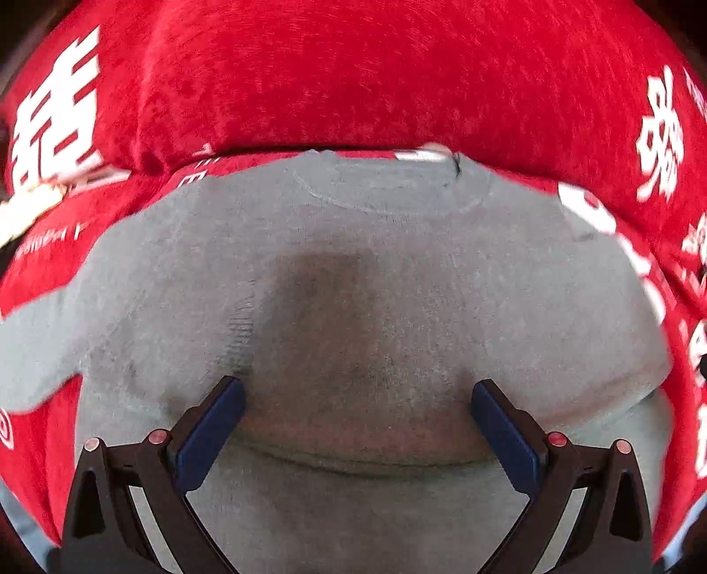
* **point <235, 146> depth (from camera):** 22.6 cm
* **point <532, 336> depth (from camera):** 11.8 cm
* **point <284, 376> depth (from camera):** 11.1 cm
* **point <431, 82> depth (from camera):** 17.2 cm
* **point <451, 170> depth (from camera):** 17.4 cm
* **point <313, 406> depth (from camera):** 10.5 cm
